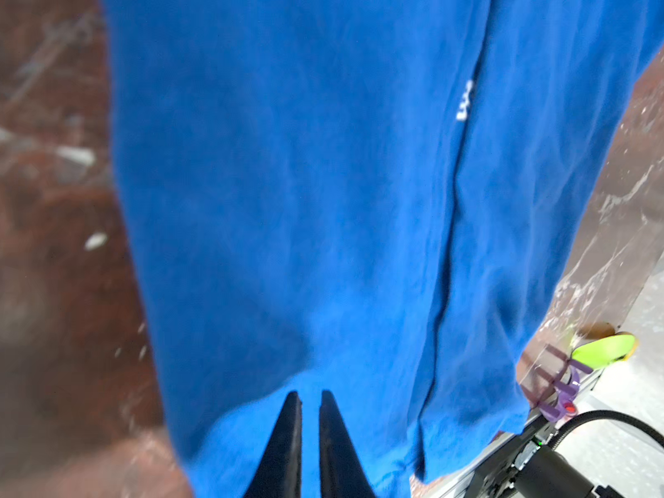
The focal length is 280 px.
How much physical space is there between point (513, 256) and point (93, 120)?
0.538 ft

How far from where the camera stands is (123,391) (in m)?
0.073

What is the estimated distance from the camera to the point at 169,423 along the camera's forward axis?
0.277 feet

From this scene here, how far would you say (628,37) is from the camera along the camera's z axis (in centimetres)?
13.0

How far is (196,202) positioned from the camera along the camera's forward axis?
6.6cm

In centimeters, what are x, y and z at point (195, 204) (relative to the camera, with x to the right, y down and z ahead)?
(-3.4, -1.0, 6.6)

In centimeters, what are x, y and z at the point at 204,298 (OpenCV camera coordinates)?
(-3.6, 1.3, 7.6)

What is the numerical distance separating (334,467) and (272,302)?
43 millimetres

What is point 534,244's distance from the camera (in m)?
0.157

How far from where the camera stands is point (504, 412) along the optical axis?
19.9cm

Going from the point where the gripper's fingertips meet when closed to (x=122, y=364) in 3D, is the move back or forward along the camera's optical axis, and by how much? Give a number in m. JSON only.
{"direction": "back", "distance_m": 0.023}

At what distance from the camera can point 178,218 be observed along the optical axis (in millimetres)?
65

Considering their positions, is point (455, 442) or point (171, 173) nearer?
point (171, 173)

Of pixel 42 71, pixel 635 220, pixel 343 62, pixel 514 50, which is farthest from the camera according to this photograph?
pixel 635 220

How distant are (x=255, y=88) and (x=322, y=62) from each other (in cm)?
1.8

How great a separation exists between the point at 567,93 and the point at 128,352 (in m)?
0.186

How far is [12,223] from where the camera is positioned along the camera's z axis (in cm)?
5.0

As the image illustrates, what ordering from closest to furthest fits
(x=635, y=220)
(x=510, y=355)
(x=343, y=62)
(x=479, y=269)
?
(x=343, y=62), (x=479, y=269), (x=510, y=355), (x=635, y=220)

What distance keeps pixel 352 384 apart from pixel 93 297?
0.323ft

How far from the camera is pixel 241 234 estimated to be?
74 mm

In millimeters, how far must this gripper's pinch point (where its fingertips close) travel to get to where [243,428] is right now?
25

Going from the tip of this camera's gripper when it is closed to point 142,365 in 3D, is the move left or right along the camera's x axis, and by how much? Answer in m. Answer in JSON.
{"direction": "left", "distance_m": 0.044}

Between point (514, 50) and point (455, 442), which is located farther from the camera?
point (455, 442)

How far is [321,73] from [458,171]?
0.064 metres

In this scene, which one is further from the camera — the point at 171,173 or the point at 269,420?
the point at 269,420

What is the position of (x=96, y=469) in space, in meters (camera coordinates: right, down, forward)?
(-0.070, 0.061, 0.077)

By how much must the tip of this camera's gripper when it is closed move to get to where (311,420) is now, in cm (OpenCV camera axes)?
(0.0, 1.5, 2.1)
